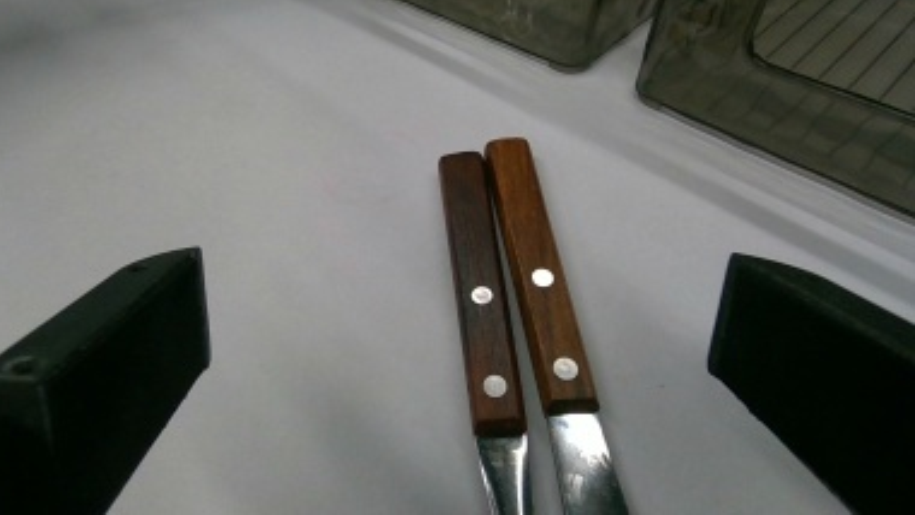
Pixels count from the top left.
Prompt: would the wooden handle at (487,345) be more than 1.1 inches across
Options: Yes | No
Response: No

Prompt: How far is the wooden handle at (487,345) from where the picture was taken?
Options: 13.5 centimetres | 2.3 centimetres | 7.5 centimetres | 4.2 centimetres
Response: 13.5 centimetres

